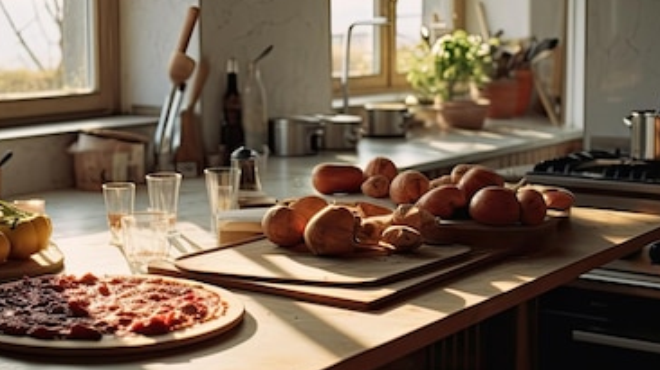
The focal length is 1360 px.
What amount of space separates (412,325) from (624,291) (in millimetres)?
1650

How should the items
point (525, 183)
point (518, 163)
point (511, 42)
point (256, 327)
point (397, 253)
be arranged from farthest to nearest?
point (511, 42), point (518, 163), point (525, 183), point (397, 253), point (256, 327)

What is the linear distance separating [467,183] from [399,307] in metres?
0.69

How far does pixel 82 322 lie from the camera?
6.57 feet

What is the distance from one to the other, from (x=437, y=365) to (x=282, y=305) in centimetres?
142

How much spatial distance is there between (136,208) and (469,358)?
1019 mm

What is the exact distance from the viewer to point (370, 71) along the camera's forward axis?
546cm

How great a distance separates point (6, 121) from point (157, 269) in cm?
157

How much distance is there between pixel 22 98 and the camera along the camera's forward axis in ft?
12.7

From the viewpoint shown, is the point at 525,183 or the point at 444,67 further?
the point at 444,67

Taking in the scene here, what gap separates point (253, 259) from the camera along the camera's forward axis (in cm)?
245

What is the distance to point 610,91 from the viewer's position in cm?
434

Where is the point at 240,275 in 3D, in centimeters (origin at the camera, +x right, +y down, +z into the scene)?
(-15, 15, 231)

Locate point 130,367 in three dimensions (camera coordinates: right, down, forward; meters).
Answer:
(-0.27, 0.25, 1.84)

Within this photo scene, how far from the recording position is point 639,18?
426cm

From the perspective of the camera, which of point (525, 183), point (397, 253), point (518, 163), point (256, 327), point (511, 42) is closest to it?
point (256, 327)

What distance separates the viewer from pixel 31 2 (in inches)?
152

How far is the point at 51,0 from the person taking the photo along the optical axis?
3946mm

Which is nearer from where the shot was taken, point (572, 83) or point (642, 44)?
point (642, 44)

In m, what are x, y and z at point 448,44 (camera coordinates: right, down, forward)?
(0.44, -0.52, 5.11)

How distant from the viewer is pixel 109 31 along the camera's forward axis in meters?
4.16

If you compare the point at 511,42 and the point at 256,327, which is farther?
the point at 511,42

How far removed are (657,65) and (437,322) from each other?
7.87 ft
